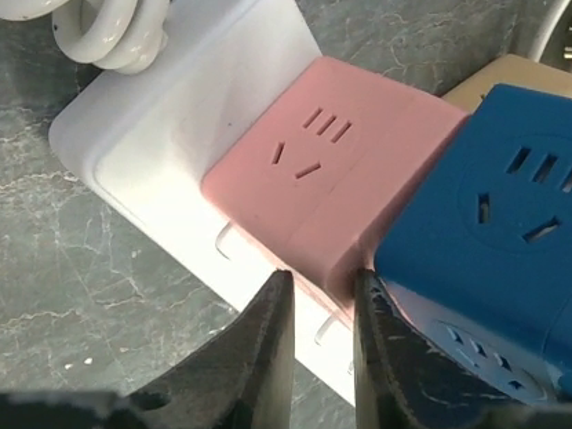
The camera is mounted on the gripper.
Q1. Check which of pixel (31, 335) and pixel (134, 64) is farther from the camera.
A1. pixel (31, 335)

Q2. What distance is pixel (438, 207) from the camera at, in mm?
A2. 135 millimetres

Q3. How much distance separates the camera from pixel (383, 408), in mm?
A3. 72 millimetres

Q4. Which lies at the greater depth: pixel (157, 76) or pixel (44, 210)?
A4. pixel (44, 210)

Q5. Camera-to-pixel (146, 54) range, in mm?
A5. 153 millimetres

